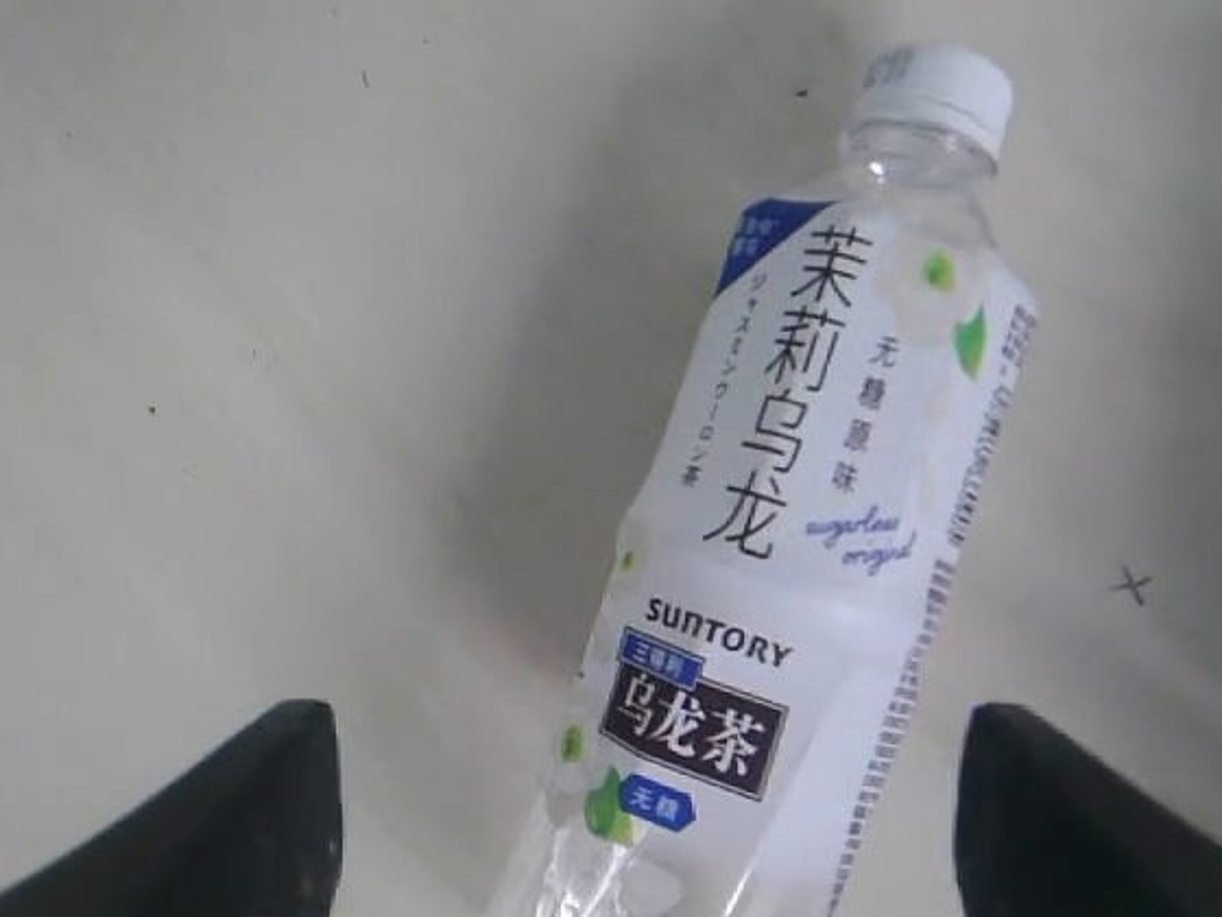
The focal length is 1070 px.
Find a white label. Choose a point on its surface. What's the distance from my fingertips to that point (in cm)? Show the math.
Where the fingertips would meet: at (641, 766), depth ≈ 12.0 cm
White label: at (793, 568), depth ≈ 17.9 cm
Forward = object depth - fingertip depth = 17.9 - 12.0 = 5.9 cm
Right of the fingertips ≈ 2.5 cm
Down from the fingertips ≈ -1.7 cm
Straight-line distance = √(forward² + right² + down²) = √(5.9² + 2.5² + (-1.7)²) = 6.6 cm
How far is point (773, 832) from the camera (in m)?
0.179
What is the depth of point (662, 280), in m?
0.247
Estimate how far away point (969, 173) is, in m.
0.201
